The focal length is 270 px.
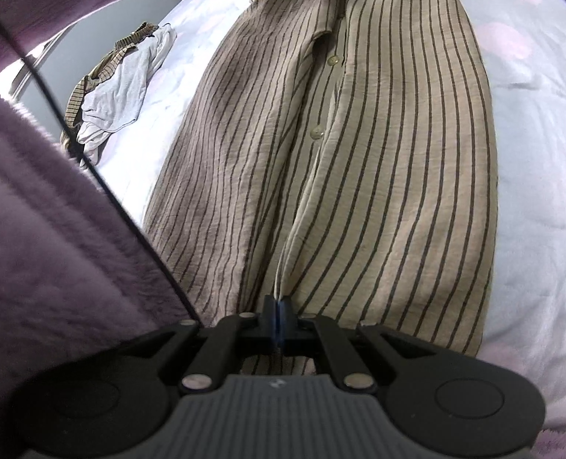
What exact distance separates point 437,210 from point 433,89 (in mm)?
104

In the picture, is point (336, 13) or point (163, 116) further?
point (163, 116)

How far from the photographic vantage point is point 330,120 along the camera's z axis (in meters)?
0.196

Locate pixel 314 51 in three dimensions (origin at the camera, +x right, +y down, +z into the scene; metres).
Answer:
(0.032, -0.181, 0.234)

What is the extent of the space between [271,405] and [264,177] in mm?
173

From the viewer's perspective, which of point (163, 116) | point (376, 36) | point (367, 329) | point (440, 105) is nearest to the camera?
point (367, 329)

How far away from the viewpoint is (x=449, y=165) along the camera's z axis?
0.151 meters

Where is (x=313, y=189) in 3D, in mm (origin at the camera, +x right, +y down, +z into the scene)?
(20, -26, 178)

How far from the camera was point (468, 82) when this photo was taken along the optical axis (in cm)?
15.4

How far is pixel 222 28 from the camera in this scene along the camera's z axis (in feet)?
1.263

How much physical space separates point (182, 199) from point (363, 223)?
173 millimetres

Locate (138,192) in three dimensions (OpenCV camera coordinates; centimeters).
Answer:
(-18.8, -5.0, 31.9)

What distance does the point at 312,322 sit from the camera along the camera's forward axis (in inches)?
3.74

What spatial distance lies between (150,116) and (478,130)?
1.448 feet

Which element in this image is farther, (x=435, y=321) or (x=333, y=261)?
(x=333, y=261)

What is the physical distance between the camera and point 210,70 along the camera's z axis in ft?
0.917

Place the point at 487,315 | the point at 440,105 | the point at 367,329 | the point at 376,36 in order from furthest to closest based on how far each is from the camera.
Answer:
the point at 376,36
the point at 440,105
the point at 487,315
the point at 367,329

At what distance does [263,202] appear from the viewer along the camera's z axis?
0.200 m

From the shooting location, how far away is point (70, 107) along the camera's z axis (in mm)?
448

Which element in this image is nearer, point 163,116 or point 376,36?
point 376,36

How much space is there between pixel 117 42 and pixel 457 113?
0.687 m

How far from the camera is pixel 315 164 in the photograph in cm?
18.7

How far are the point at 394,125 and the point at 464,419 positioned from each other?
188 mm
